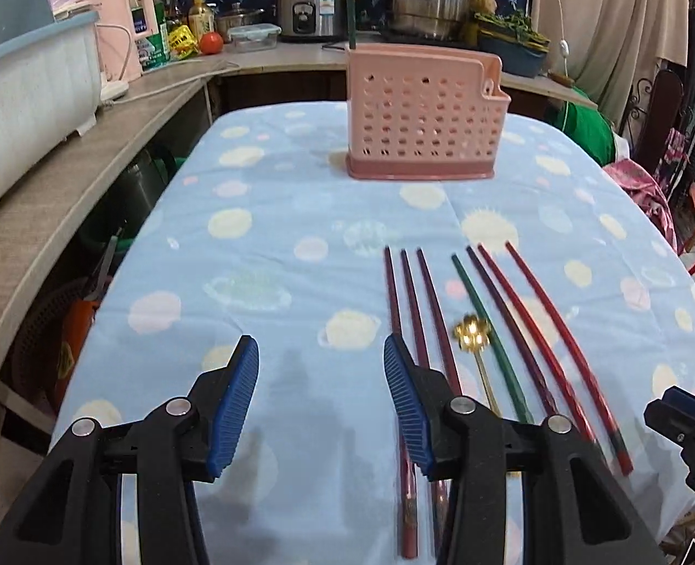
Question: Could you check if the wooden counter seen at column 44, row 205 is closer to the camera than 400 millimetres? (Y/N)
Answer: Y

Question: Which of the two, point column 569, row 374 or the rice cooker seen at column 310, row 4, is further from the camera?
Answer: I'd go with the rice cooker seen at column 310, row 4.

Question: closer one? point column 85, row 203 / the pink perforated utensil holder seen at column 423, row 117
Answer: point column 85, row 203

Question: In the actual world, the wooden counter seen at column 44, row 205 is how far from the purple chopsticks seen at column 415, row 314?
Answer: Looks like 364 millimetres.

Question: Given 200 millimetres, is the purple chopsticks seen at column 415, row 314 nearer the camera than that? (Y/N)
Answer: N

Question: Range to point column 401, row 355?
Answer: Depth: 109 millimetres.

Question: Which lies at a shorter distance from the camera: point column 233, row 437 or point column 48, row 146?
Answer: Point column 233, row 437 is nearer the lens.

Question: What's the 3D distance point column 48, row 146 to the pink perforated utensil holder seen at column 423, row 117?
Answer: Just about 460 millimetres.

